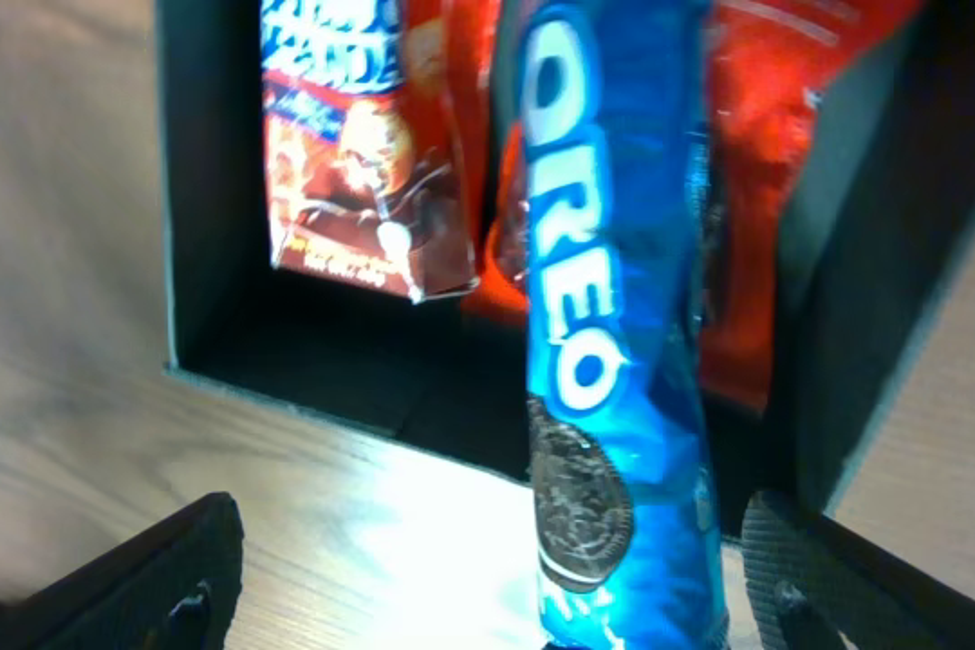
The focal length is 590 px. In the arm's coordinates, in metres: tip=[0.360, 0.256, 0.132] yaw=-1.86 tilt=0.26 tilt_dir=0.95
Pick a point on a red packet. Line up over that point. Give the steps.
Red packet: pixel (779, 181)
Where the gripper would land: (522, 434)
Gap right in the picture ≈ 0.059 m
Gap up in the picture ≈ 0.047 m
Picture right, in the arm's axes = (cos(yaw), sin(yaw)) = (cos(-1.86), sin(-1.86)) = (-0.285, -0.958)
Picture up, in the arm's axes = (-sin(yaw), cos(yaw)) = (0.958, -0.285)
Move = gap right · picture right + gap up · picture up = 0.059 · (-0.285, -0.958) + 0.047 · (0.958, -0.285) = (0.028, -0.070) m
Goal = tip + move = (0.360, 0.256) + (0.028, -0.070) = (0.388, 0.186) m
Length of the move = √(0.028² + (-0.070)²) = 0.075 m
Lined up before the move (within 0.02 m)? 0.075 ≥ 0.02, so no
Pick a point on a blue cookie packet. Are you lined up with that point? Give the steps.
Blue cookie packet: pixel (607, 307)
Where the gripper would land: (522, 434)
Gap right in the picture ≈ 0.016 m
Gap up in the picture ≈ 0.029 m
Picture right, in the arm's axes = (cos(yaw), sin(yaw)) = (cos(-1.86), sin(-1.86)) = (-0.285, -0.958)
Picture up, in the arm's axes = (-sin(yaw), cos(yaw)) = (0.958, -0.285)
Move = gap right · picture right + gap up · picture up = 0.016 · (-0.285, -0.958) + 0.029 · (0.958, -0.285) = (0.023, -0.024) m
Goal = tip + move = (0.360, 0.256) + (0.023, -0.024) = (0.383, 0.232) m
Length of the move = √(0.023² + (-0.024)²) = 0.033 m
Lined up (within 0.02 m)? 0.033 ≥ 0.02, so no
